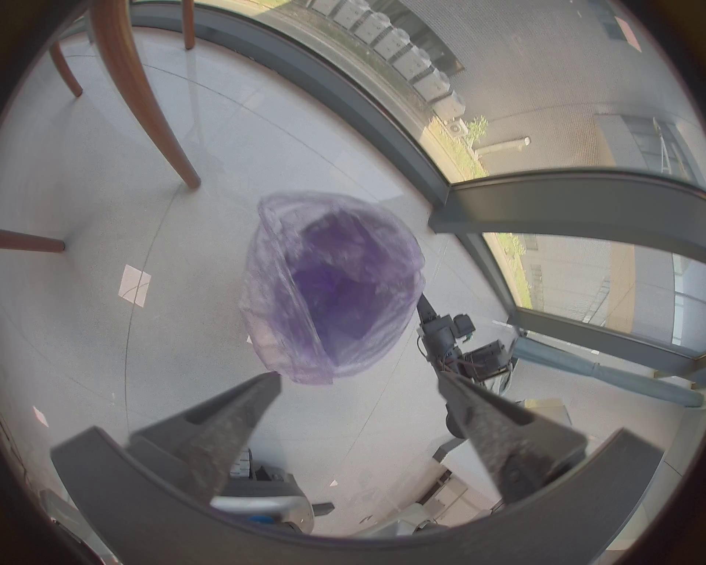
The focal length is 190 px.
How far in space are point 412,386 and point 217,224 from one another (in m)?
0.905

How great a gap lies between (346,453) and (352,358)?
731mm

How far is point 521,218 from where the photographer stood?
14.41 inches

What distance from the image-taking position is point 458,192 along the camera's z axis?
0.556m

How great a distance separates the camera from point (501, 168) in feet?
1.378

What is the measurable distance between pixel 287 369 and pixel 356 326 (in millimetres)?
114

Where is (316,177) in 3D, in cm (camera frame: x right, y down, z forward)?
(-8.6, -24.8, 41.1)

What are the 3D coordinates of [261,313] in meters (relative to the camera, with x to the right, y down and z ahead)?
(-0.090, 0.030, 0.177)

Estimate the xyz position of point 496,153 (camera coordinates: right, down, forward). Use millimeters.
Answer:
(400, -361, 387)

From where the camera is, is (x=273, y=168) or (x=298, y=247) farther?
(x=273, y=168)

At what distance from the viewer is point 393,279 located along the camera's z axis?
275 millimetres

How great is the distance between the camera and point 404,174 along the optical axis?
1.756 ft

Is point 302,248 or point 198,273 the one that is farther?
point 198,273

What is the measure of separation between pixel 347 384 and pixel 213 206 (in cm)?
60.3

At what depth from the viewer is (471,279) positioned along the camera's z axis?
87.5 cm

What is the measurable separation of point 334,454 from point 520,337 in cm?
235.5

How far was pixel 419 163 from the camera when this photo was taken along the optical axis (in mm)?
504

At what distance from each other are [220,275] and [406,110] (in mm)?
619

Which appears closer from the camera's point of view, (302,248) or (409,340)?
(302,248)

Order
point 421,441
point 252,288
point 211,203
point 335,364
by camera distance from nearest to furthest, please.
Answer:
point 252,288 → point 335,364 → point 211,203 → point 421,441

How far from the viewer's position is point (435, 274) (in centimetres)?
69.8

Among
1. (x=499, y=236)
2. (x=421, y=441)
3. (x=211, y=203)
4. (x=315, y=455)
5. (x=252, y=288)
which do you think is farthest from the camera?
(x=421, y=441)

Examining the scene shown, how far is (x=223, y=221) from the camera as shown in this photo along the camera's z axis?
0.330 meters
